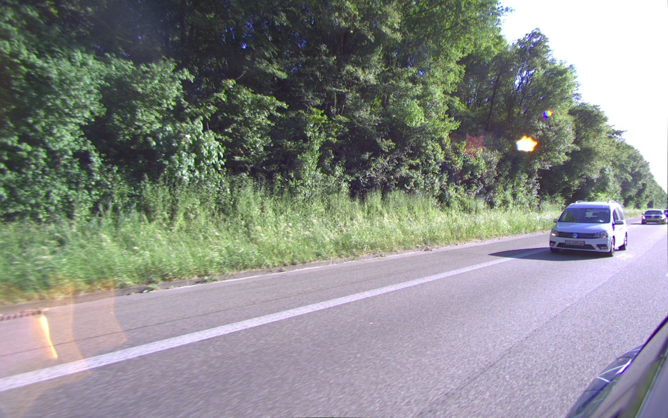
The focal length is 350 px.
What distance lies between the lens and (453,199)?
72.3ft

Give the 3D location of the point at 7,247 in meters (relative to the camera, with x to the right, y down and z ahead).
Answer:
(-6.67, 0.85, 7.15)

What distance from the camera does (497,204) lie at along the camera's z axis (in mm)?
25655

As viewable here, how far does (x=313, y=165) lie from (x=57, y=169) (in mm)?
8667

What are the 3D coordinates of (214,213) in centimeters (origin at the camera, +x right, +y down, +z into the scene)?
(-381, 26, 1147)

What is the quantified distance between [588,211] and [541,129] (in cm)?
2052

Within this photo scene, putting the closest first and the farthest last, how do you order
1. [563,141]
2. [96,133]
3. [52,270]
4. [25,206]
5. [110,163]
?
[52,270], [25,206], [110,163], [96,133], [563,141]

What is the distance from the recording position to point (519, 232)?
19.7 meters

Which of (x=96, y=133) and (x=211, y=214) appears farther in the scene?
(x=96, y=133)

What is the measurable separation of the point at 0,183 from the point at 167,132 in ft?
13.3

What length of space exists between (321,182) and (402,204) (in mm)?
4956

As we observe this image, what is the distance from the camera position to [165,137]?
10.5 m

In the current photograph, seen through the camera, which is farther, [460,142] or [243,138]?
[460,142]

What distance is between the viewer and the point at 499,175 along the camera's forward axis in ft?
89.9

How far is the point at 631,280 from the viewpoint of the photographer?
7102 mm

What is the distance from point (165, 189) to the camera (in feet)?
34.0

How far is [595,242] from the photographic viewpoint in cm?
1098

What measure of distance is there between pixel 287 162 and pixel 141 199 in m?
6.20

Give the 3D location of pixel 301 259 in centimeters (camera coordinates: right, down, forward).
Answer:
(-76, 139, 920)

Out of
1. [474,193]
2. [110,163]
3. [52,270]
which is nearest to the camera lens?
[52,270]

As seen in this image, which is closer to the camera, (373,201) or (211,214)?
(211,214)

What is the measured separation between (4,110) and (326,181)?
1039 centimetres

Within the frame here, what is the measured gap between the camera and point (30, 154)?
8580 millimetres
